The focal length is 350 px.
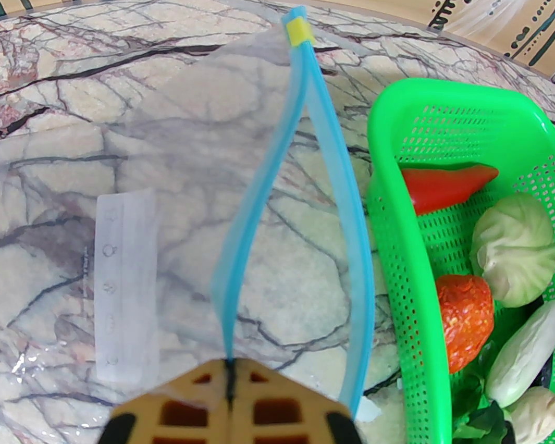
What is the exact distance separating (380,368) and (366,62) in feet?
1.029

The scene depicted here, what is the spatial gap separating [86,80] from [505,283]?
421 millimetres

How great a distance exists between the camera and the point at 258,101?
0.307 metres

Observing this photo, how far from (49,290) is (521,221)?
372 mm

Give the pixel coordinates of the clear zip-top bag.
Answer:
[127, 284]

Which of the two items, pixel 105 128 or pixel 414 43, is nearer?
pixel 105 128

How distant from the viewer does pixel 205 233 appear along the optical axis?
0.850 feet

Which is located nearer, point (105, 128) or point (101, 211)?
point (101, 211)

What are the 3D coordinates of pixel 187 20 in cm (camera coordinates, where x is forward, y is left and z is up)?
(33.1, 9.4, 22.4)

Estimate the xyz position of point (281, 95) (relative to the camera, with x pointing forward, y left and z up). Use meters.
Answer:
(0.314, -0.006, 0.119)

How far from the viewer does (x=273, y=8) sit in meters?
0.361

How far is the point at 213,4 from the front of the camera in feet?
1.139

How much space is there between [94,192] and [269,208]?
14.2 centimetres

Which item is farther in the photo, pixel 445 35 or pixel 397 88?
pixel 445 35

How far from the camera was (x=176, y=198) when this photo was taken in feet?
0.864

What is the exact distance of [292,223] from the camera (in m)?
0.275

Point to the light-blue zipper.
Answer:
(261, 195)

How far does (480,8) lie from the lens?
0.392m

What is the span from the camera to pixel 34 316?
209mm
